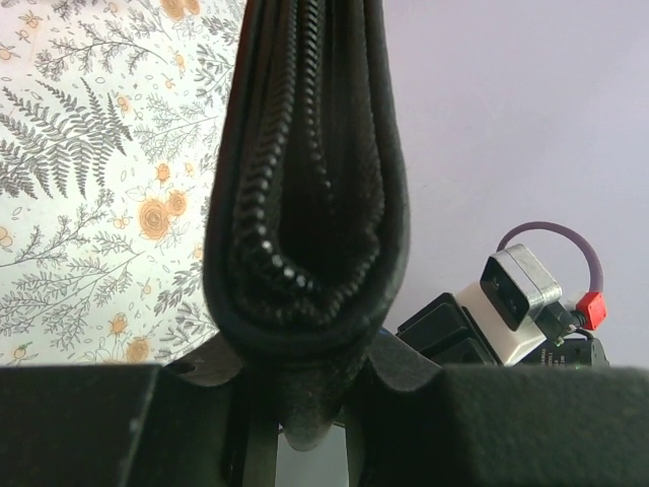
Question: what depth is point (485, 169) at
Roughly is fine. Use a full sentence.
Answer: Seen from the camera, point (485, 169) lies at a depth of 670 mm.

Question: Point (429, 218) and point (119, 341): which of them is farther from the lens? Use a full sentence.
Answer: Of point (429, 218) and point (119, 341), the more remote from the camera is point (429, 218).

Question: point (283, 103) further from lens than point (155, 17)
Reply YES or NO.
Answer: NO.

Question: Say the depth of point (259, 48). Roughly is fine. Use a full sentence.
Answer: The camera depth at point (259, 48) is 65 mm.

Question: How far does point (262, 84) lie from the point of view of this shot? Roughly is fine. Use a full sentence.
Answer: The distance between the lens and point (262, 84) is 63 mm.

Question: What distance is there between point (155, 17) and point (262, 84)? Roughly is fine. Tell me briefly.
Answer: Straight-line distance, point (155, 17) to point (262, 84): 483 mm.

